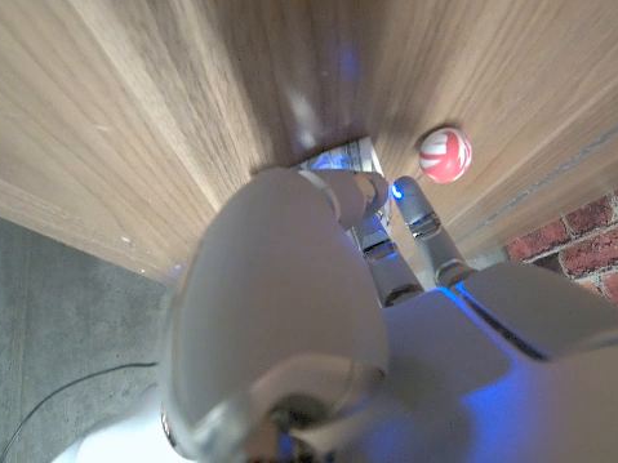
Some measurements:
Depth reading at the ball at <441, 154> (cm)? Answer: 18.6
The point at <355, 67> — depth (cm)? Answer: 13.3
Measure how far the point at <610, 97> and the ball at <441, 154> are from each other. I need it in cm. Answer: 15.0
Does the point at <439, 25> lie beyond 6 centimetres of the camera? (Y/N) Answer: Y
Tell me if the point at <23, 187> is farther away than the point at <610, 97>. (Y/N) Answer: N
